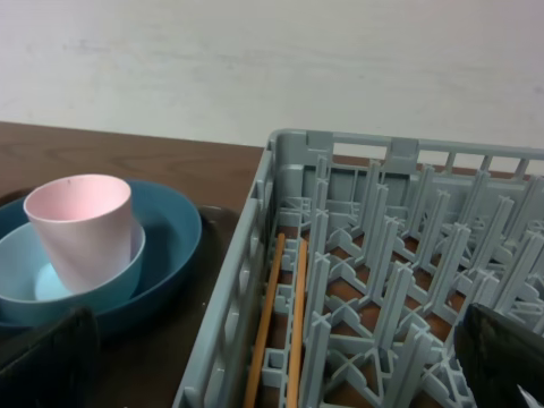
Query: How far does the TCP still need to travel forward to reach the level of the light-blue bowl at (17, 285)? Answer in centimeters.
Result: 17.0 cm
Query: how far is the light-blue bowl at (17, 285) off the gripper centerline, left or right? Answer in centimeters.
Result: 20.9 cm left
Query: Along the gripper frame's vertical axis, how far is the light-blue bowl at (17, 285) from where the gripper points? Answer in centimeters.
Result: 11.4 cm down
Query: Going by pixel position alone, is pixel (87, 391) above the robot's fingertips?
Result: no
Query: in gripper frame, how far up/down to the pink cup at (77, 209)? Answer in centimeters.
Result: 6.4 cm down
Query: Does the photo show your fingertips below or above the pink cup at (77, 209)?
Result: below
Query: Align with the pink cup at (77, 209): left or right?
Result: left
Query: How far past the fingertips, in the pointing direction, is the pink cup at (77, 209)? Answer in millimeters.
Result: 210 mm
